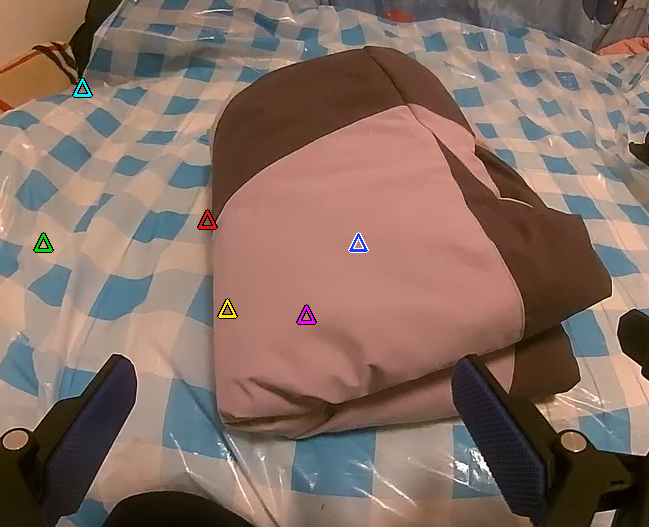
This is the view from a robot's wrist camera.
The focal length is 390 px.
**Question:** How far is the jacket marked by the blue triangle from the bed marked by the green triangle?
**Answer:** Around 368 millimetres.

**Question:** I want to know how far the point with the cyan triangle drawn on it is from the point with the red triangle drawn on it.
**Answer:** Around 504 millimetres.

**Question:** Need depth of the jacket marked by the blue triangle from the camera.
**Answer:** Around 238 millimetres.

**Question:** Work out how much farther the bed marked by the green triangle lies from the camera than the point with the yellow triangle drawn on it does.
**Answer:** Around 120 millimetres.

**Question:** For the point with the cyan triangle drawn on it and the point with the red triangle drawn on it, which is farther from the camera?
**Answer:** The point with the cyan triangle drawn on it.

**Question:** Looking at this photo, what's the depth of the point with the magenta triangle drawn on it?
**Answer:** Around 222 millimetres.

